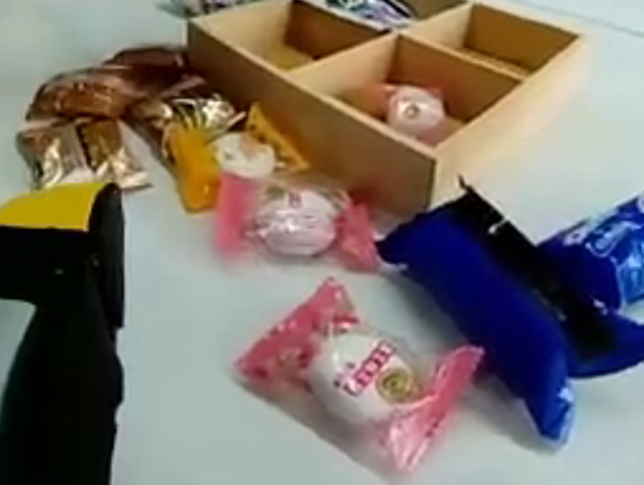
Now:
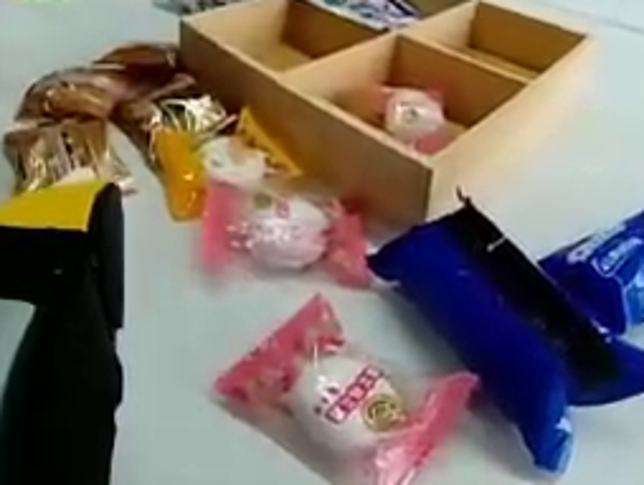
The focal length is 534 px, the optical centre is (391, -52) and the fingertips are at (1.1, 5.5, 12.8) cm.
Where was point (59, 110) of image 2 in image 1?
[71, 110]
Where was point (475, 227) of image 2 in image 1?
[477, 212]
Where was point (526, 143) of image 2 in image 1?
[523, 136]
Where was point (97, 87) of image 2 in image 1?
[107, 87]
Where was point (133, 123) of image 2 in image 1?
[144, 121]
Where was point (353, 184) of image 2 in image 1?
[360, 175]
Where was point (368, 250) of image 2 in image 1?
[376, 237]
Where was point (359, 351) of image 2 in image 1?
[371, 328]
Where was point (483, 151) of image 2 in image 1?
[482, 142]
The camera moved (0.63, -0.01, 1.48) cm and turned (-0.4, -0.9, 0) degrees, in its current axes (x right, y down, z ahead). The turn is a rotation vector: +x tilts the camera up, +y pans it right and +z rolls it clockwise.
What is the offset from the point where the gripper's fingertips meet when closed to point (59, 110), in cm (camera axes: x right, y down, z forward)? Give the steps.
Match in image 1: (71, 110)
Lens distortion: too large to triangulate
Depth ≈ 26.0 cm
Right of the camera ≈ -19.5 cm
Down from the camera ≈ 9.5 cm
Offset = (right, down, depth) - fingertips = (-19.5, 9.5, 26.0) - (1.1, 5.5, 12.8) = (-20.6, 4.0, 13.2) cm
Would closing now pinch that exact spot? no
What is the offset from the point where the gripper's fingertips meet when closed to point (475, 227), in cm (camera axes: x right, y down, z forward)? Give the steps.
Match in image 1: (477, 212)
Lens distortion: too large to triangulate
Depth ≈ 17.3 cm
Right of the camera ≈ 3.0 cm
Down from the camera ≈ 10.1 cm
Offset = (right, down, depth) - fingertips = (3.0, 10.1, 17.3) - (1.1, 5.5, 12.8) = (1.9, 4.6, 4.5) cm
Would closing now pinch that exact spot? no
